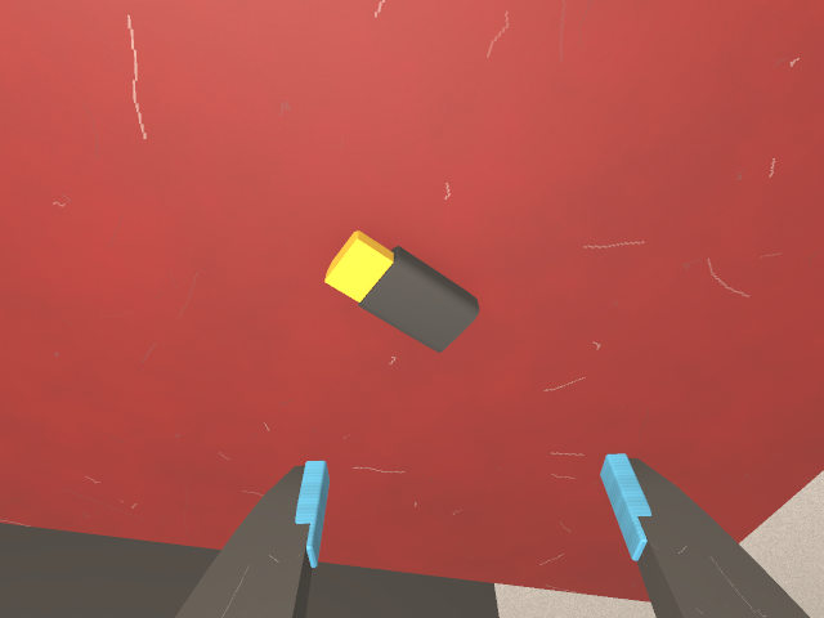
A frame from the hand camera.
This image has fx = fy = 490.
(1) Is pixel (612, 332) left or right of the robot hand?
Solution: right
(2) Could you estimate how far pixel (510, 486) is from the fingertips of the gripper (inches)? Leave out the unit.
Solution: 5.6
(3) How far from the camera would you say the plug @ (402, 291) is (inches)? Leave out the unit.
Solution: 6.9
(4) I need the distance from the fingertips to pixel (752, 4). Use inches. Leave out the unit.
Solution: 6.1
